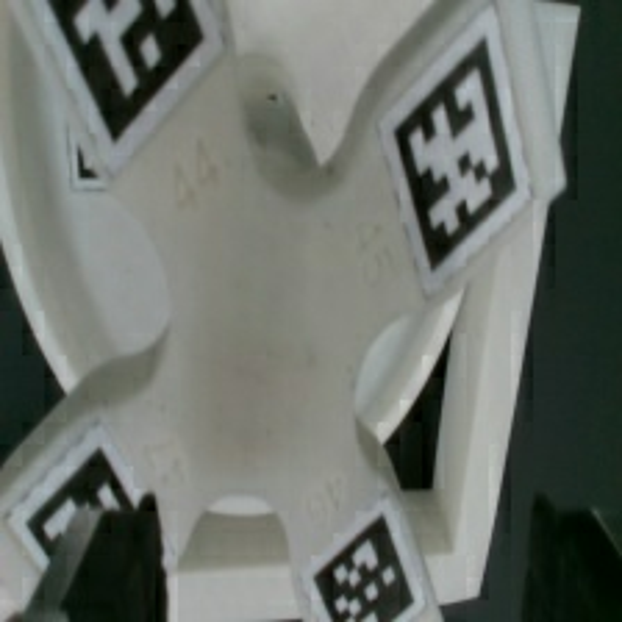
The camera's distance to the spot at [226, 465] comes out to ten centimetres.
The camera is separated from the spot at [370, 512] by eleven centimetres.
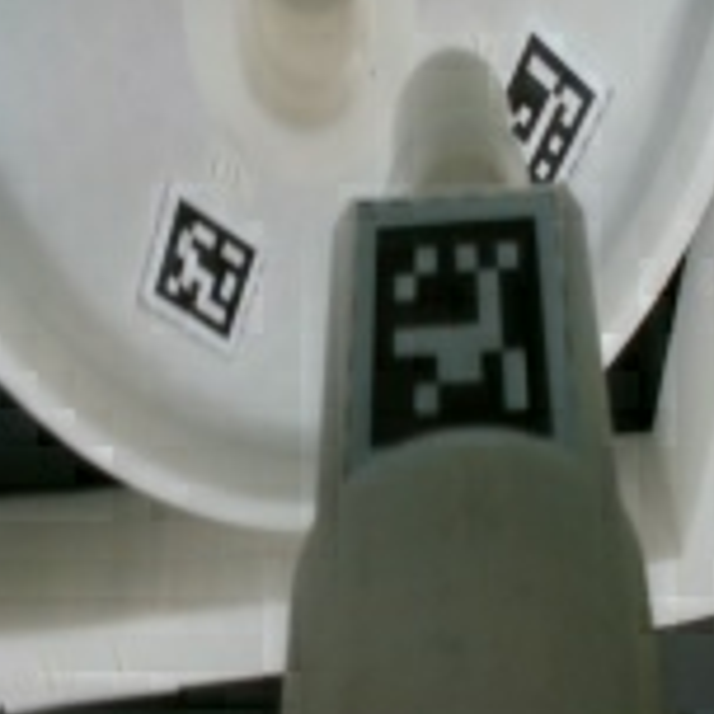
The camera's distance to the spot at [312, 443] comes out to twenty-two centimetres.
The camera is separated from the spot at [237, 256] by twenty centimetres.
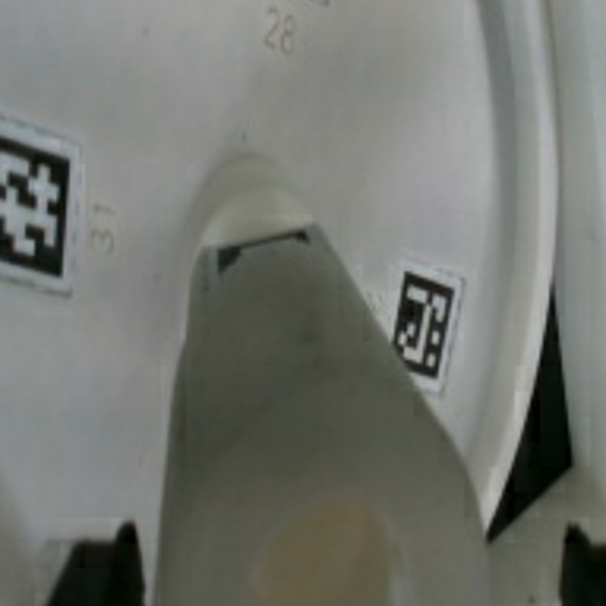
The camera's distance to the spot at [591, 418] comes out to nineteen centimetres.
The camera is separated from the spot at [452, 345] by eighteen centimetres.
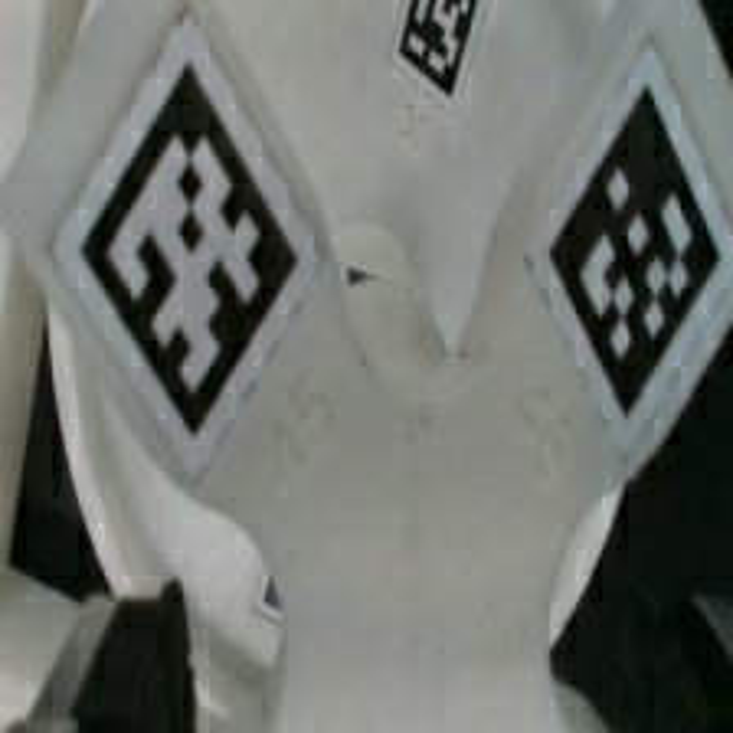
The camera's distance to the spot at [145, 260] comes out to seven centimetres.
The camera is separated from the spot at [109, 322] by seven centimetres.
